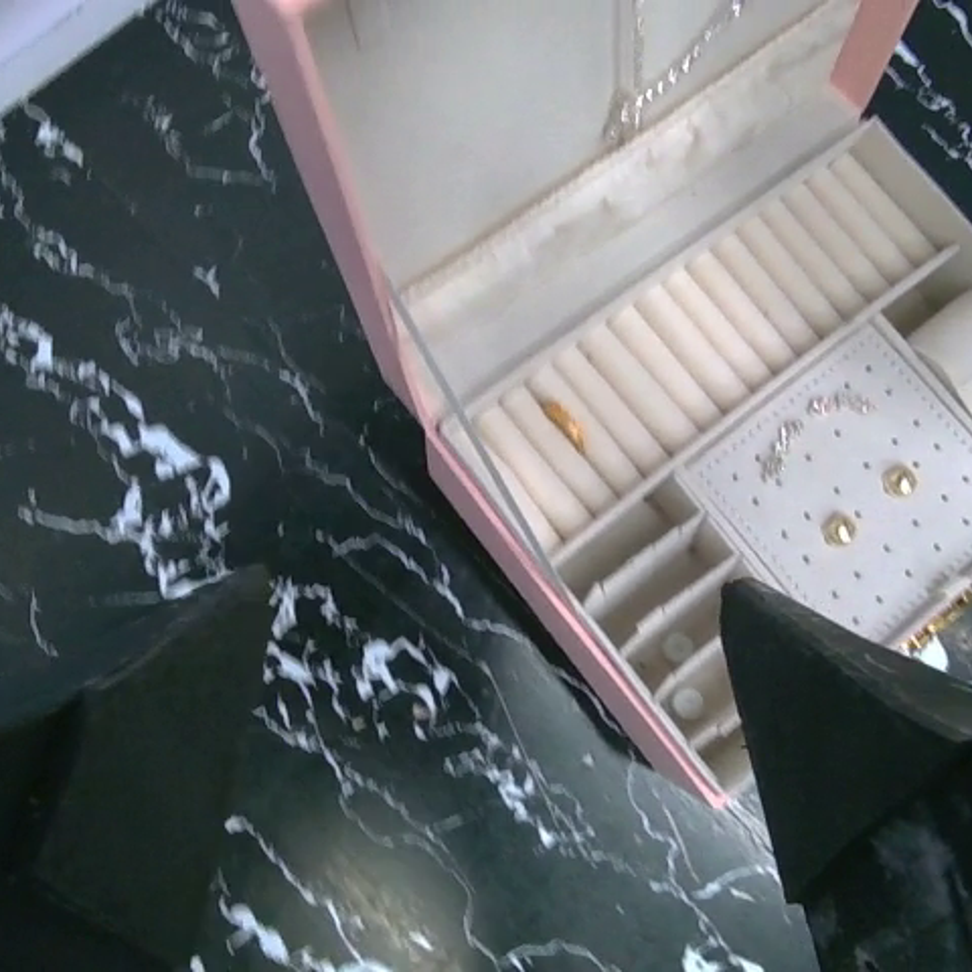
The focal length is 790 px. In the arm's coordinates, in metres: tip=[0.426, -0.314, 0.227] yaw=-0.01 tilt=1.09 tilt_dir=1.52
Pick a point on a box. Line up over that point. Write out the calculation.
Box: at (547, 588)
Where the gripper would land: (462, 640)
Error right in the picture: about 0.028 m
Error up in the picture: about 0.016 m
Picture right, in the arm's axes = (cos(yaw), sin(yaw)) = (cos(-0.01), sin(-0.01)) = (1.000, -0.010)
Picture up, in the arm's axes = (-sin(yaw), cos(yaw)) = (0.010, 1.000)
Move = error right * picture right + error up * picture up = 0.028 * (1.000, -0.010) + 0.016 * (0.010, 1.000) = (0.028, 0.016) m
Target = tip + move = (0.426, -0.314) + (0.028, 0.016) = (0.454, -0.298) m
Length of the move = sqrt(0.028^2 + 0.016^2) = 0.032 m
Lined up already (within 0.02 m)? 0.032 >= 0.02, so no
